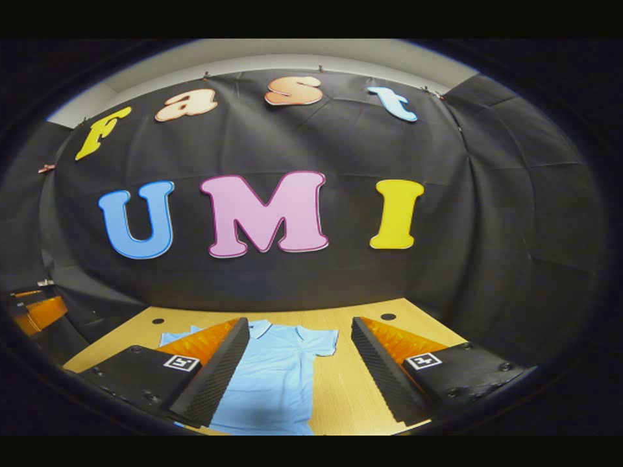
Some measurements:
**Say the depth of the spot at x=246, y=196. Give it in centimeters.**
53.9cm.

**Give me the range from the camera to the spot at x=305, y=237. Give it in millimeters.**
610mm.

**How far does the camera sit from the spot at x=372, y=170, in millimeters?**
582mm.

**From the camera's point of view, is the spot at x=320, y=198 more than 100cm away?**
No.

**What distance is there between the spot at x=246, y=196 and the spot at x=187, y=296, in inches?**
19.0in.

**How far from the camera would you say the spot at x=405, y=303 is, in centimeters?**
72.1cm.

